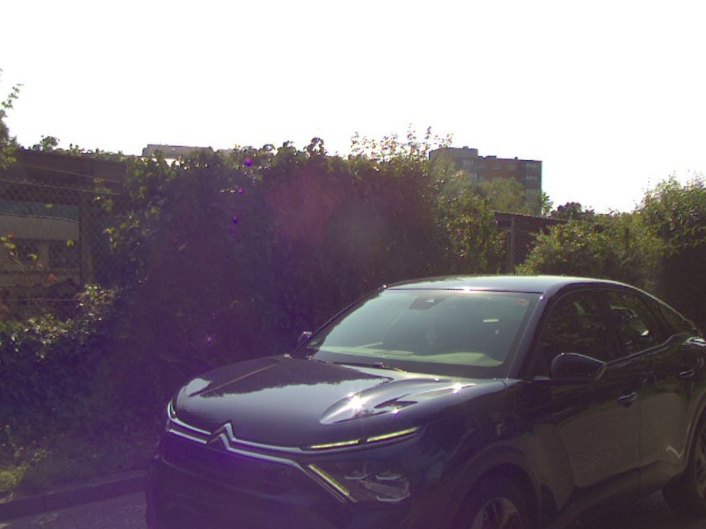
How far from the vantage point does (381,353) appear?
166 inches

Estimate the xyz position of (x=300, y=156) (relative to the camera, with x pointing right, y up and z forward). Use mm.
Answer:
(-555, 1072, 7970)

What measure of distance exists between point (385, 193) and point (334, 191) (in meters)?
0.94

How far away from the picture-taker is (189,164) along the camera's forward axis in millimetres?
6973

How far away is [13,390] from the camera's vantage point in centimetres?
568

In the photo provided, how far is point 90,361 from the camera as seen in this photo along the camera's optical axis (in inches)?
244

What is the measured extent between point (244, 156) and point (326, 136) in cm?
98

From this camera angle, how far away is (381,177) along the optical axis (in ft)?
29.1

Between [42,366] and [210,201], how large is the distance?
2131 millimetres

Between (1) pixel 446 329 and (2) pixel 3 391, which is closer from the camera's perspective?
(1) pixel 446 329

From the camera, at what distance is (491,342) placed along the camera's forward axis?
5217mm

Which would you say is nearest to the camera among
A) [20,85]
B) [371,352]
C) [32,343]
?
[371,352]

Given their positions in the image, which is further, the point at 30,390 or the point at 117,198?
the point at 117,198

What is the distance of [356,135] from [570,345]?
558cm

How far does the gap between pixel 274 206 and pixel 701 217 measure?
1149cm

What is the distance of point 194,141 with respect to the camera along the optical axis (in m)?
6.98

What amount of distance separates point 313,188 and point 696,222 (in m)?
9.54

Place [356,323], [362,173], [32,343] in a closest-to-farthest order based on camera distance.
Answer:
[356,323] → [32,343] → [362,173]

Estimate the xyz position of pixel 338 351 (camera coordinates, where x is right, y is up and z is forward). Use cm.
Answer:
(-10, -48, 448)

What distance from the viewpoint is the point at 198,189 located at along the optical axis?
6986mm

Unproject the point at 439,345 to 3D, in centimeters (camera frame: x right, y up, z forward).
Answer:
(56, -53, 540)

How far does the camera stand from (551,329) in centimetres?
481

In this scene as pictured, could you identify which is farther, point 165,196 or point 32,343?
point 165,196
